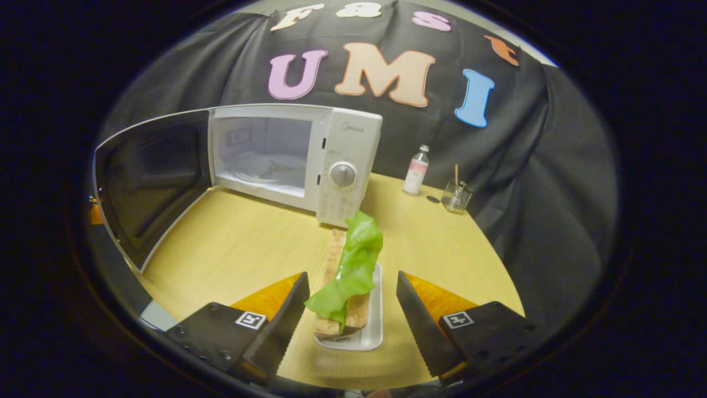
the white microwave at column 345, row 160 depth ... 28.6 cm
point column 500, row 255 depth estimate ... 64.1 cm
line length the white microwave at column 345, row 160 to the stick at column 457, row 174 ... 49.0 cm
straight-line distance the small bottle at column 417, row 169 to point column 296, row 253 ... 47.7 cm
depth of point column 401, row 279 ... 13.0 cm
spatial distance point column 290, row 106 to point column 327, row 70 ... 48.9 cm
point column 499, row 229 to point column 401, row 279 straight line ... 91.8 cm
